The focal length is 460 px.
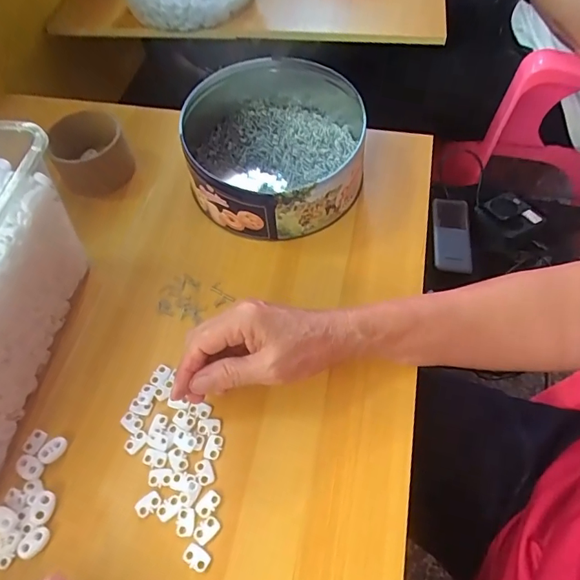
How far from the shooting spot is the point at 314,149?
1.666ft

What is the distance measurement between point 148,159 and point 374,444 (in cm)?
39.2

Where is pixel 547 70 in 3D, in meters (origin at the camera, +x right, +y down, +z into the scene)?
(0.360, -0.307, 0.640)

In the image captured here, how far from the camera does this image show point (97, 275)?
0.442 m

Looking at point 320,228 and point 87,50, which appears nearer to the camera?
point 320,228

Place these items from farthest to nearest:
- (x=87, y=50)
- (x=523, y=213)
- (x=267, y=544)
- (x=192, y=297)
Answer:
(x=87, y=50), (x=523, y=213), (x=192, y=297), (x=267, y=544)

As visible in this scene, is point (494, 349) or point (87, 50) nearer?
point (494, 349)

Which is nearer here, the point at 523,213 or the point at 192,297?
the point at 192,297

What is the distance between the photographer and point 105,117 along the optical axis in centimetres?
49.7

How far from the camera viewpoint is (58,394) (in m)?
0.383

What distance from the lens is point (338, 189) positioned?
1.417 feet

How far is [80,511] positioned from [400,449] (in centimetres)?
24.6

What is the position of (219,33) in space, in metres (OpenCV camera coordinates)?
(-0.103, -0.375, 0.671)

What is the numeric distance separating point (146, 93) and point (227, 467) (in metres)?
1.021

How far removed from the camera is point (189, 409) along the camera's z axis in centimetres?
37.6

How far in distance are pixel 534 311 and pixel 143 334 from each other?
32.7 centimetres

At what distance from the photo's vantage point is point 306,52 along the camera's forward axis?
2.308 ft

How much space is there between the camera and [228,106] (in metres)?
0.542

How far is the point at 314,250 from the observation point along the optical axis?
0.447 metres

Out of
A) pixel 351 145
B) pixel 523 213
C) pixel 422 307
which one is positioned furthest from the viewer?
pixel 523 213

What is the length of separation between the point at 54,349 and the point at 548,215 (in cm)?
65.6

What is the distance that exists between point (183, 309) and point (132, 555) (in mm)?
199

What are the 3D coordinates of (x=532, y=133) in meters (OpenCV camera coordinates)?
(0.407, -0.263, 0.768)
